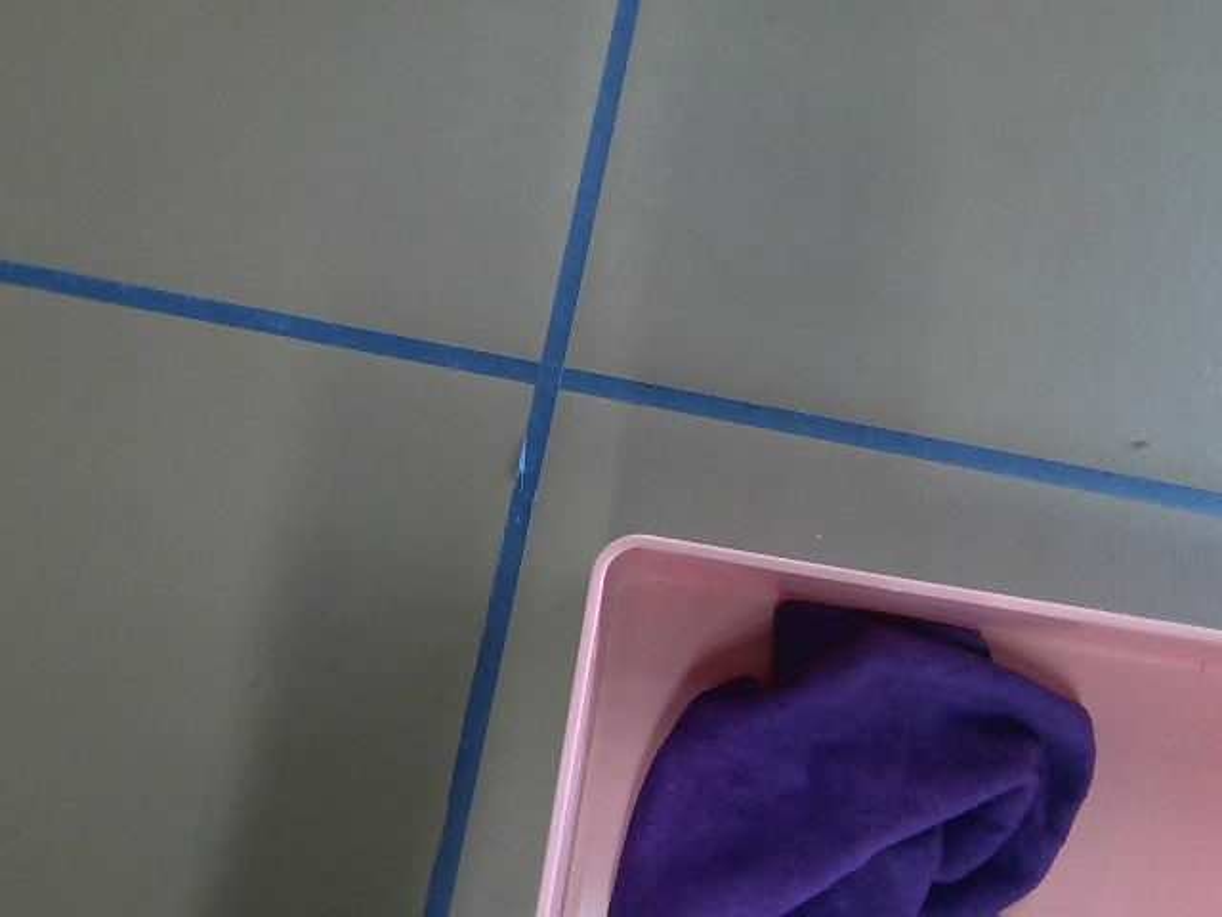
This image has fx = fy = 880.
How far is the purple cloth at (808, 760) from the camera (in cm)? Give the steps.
Physical size ≈ 17.8 cm
Edge pixels: (653, 760), (1093, 760)
Apparent size = 1093 - 653 = 440 px
Depth = focal length · physical size / apparent size = 880 · 17.8 / 440 = 35.6 cm
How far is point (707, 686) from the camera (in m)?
0.37
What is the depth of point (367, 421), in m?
0.39
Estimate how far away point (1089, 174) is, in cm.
41.3
